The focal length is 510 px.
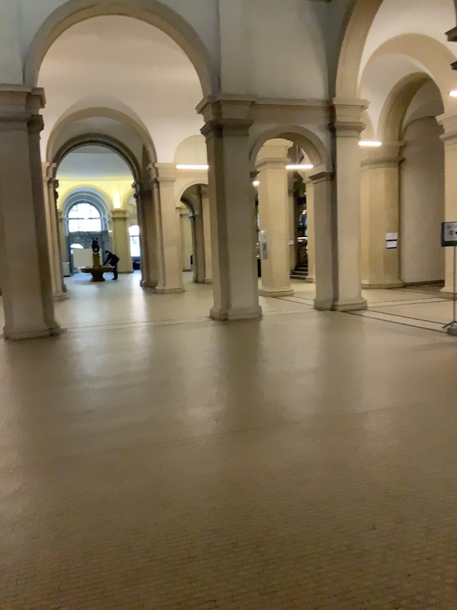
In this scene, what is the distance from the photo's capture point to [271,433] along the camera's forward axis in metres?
4.13

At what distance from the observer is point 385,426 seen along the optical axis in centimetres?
415

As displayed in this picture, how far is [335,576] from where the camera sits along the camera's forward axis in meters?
2.36

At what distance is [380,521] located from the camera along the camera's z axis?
9.12 feet

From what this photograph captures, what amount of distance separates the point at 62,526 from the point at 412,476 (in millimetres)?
2183

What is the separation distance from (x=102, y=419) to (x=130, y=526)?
6.11ft

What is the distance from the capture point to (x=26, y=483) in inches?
134

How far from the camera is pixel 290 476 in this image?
3365 mm

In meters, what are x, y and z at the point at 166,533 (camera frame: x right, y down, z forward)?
(-0.33, 1.28, 2.75)

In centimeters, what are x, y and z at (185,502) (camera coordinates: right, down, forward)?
(-25, 124, 307)

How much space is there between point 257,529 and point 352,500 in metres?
0.64

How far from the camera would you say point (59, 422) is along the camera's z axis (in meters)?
4.55

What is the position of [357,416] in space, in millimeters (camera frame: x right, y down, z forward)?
(1129, 1033, 4402)

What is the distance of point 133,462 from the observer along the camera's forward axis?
3.66m

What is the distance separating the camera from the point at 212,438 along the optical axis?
13.4 feet
